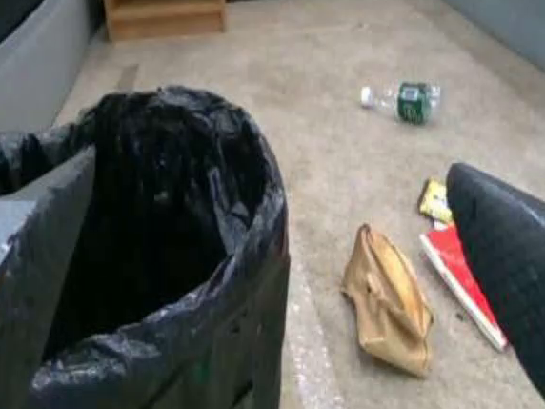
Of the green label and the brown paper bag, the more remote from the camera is the green label.
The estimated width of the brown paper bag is 3.3 inches.
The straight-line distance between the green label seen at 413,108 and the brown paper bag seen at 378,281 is 20.1 inches.
